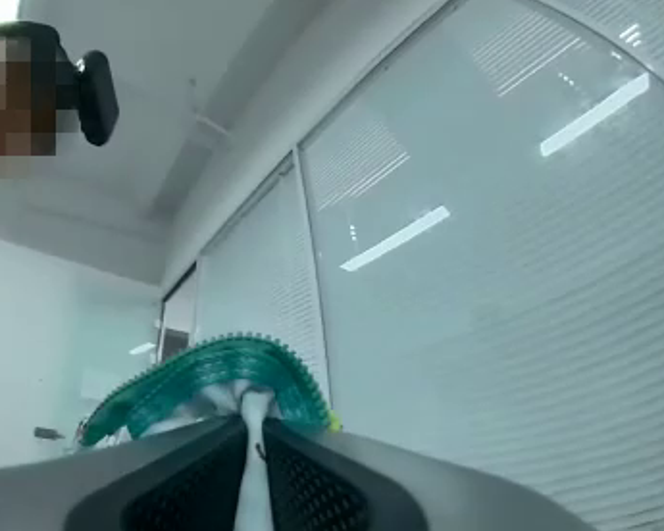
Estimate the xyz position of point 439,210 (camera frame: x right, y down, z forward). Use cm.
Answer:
(28.8, -14.5, 77.9)

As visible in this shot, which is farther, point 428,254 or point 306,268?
point 306,268

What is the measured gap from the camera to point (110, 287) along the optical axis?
2.174 m

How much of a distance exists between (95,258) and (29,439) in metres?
1.716

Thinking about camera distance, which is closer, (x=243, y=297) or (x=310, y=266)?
(x=310, y=266)

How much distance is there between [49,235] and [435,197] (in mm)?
3109

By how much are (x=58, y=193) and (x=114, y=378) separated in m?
2.027

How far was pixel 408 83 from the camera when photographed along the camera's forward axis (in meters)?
0.993

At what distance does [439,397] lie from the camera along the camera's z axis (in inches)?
24.57

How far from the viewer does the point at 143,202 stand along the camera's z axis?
2661mm

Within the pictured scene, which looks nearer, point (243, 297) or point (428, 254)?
point (428, 254)

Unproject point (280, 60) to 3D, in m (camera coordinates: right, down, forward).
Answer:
(-0.310, -1.501, 1.877)

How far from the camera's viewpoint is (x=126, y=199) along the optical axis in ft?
8.415

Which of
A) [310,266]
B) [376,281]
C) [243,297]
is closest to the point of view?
[376,281]

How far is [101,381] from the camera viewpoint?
69.12 inches

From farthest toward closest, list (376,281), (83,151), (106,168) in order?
(106,168)
(83,151)
(376,281)

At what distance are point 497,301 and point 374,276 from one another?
354 mm

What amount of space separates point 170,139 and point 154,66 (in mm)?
667

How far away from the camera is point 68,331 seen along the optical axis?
1726 mm

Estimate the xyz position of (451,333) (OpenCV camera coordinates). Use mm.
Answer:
(276, 152, 660)

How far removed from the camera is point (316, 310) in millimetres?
979

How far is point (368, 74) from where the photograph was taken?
1.150m

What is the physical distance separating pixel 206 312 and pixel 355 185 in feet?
3.952
